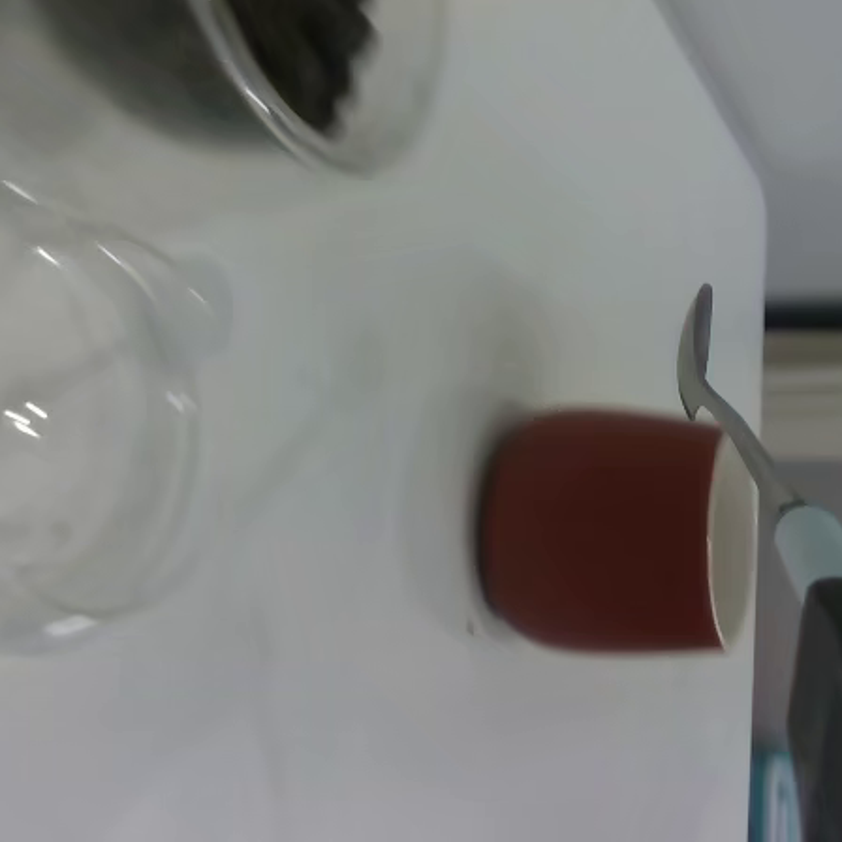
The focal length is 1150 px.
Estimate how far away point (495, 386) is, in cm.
44.4
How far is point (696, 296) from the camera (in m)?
0.719
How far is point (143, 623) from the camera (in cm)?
26.3
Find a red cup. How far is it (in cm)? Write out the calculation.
Location: (617, 517)
Edges: (617, 414), (617, 651)
Size in the image = 651 - 414 = 237 px
Actual size ≈ 8.6 cm
Depth = focal length * actual size / size in the image = 1150 * 8.6 / 237 = 41.7 cm
